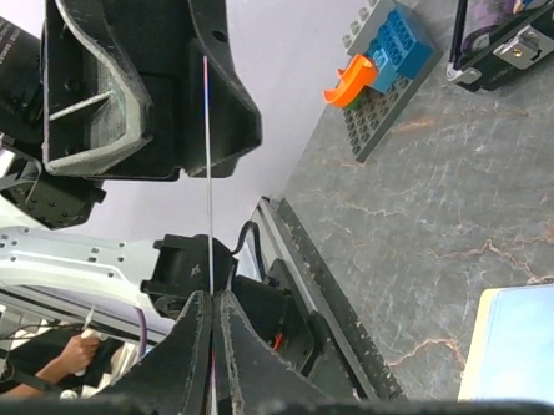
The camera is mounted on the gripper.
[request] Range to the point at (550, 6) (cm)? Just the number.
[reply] 32.4
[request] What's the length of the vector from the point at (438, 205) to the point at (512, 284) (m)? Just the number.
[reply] 0.108
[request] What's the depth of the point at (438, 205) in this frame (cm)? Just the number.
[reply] 41.5
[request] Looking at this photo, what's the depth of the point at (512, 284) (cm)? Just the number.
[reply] 31.7
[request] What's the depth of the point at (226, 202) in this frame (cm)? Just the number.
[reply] 84.4
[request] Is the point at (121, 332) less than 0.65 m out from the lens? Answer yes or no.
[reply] no
